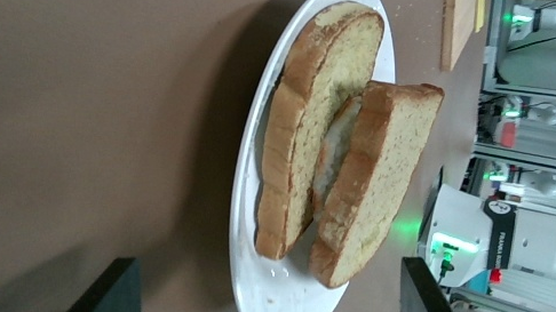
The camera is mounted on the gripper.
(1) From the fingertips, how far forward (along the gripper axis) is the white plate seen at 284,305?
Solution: 9 cm
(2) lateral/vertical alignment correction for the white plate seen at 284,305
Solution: right by 0 cm / down by 7 cm
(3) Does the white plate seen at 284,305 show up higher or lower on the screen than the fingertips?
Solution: lower
